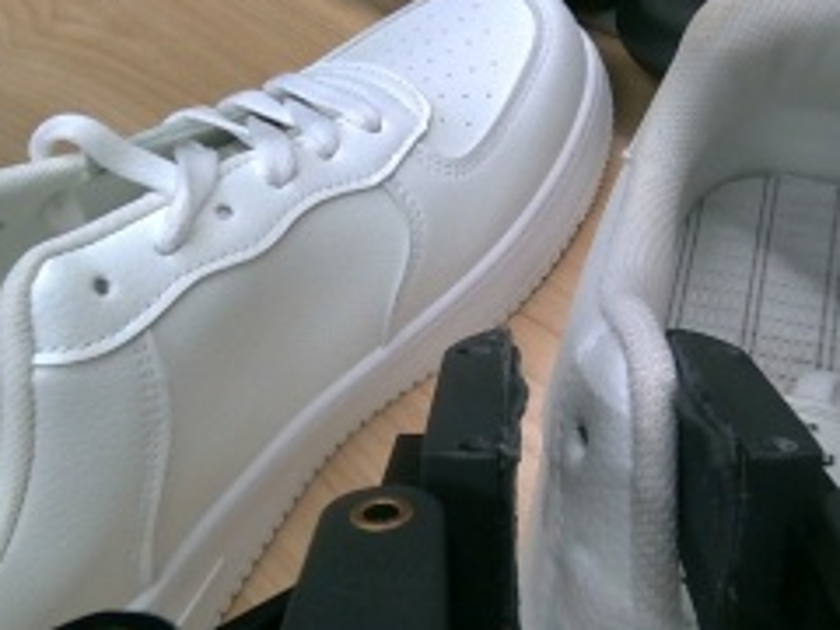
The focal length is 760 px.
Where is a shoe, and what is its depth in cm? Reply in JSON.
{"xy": [176, 292], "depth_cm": 15.4}
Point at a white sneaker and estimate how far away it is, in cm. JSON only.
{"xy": [824, 225], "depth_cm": 14.6}
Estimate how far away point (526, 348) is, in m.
0.23
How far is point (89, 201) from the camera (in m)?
0.18
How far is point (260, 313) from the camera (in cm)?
17.1
